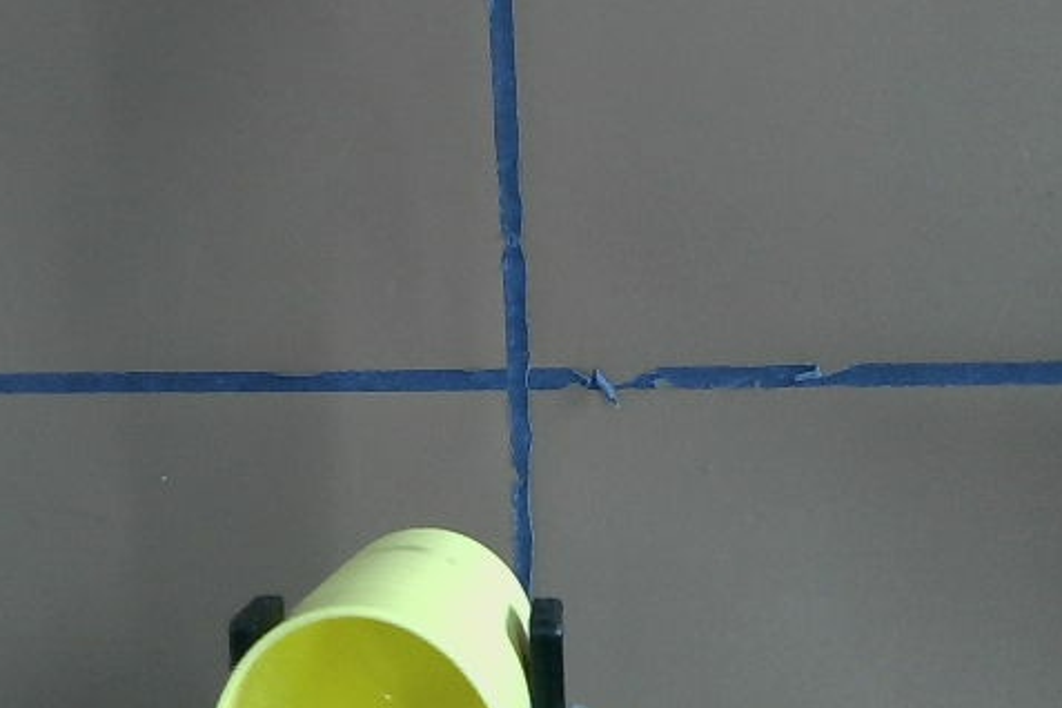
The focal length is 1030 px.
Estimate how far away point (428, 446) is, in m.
0.460
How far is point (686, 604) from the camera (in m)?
0.457
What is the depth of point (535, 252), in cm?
43.9
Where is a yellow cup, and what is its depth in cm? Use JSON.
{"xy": [386, 691], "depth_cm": 25.3}
